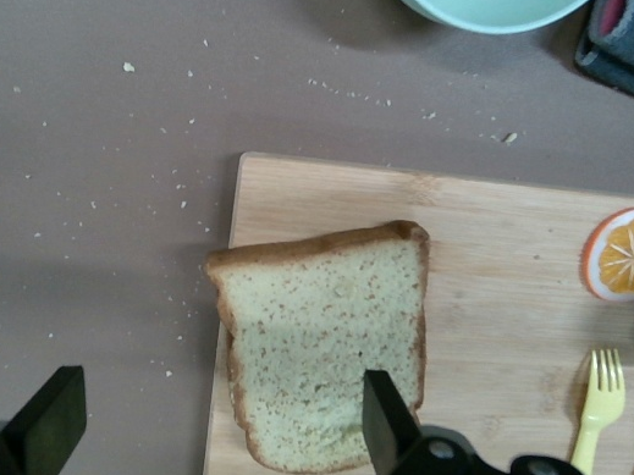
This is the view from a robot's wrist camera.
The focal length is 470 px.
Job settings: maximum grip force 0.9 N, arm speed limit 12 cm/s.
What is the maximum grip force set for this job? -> 0.9 N
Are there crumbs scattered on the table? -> Yes, there are crumbs scattered on the table.
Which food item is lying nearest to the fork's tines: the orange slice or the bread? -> Orange
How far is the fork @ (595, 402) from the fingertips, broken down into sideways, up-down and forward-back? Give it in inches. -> right by 8.6 in; down by 2.9 in; forward by 4.5 in
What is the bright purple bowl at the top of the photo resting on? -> The bowl is pale mint green, not purple; it's on the table.
